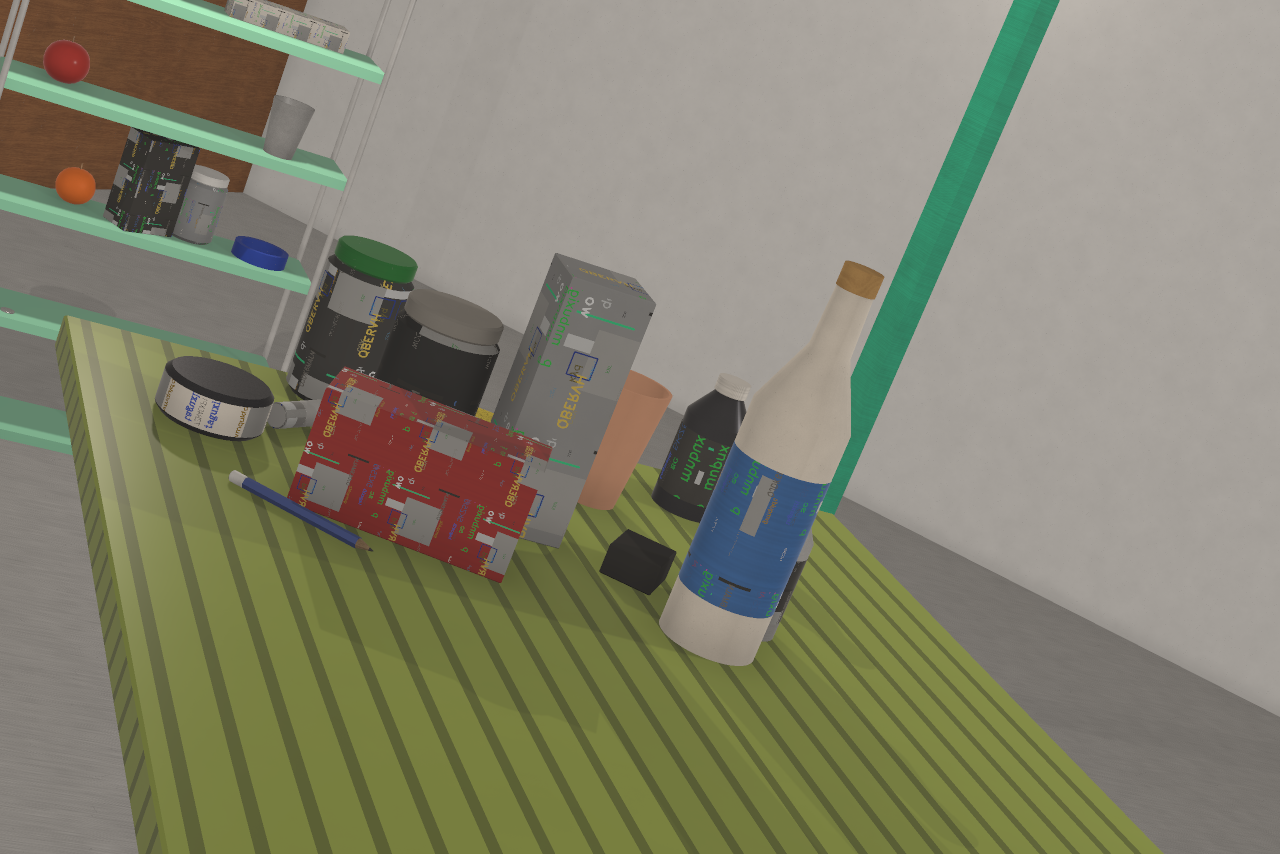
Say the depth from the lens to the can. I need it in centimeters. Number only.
144
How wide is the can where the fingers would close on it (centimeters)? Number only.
8
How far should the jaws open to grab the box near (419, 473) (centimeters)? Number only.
11
